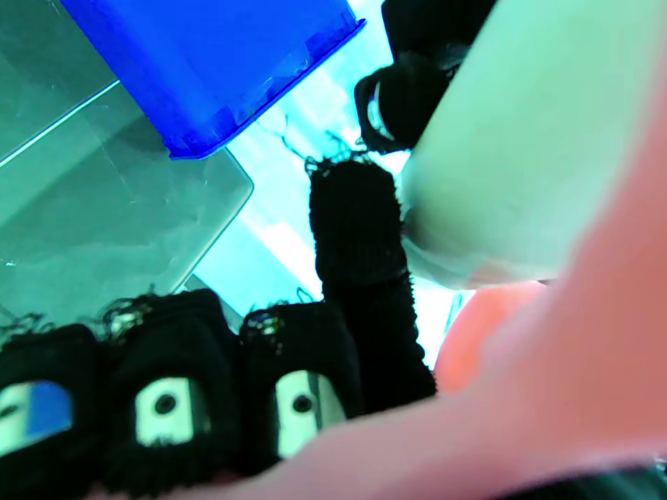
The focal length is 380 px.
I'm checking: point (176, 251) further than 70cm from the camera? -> no
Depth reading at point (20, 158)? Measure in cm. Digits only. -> 37.9
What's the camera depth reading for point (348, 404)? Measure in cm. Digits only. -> 7.1
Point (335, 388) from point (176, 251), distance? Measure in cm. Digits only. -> 45.3
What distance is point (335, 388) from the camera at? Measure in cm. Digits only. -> 7.2
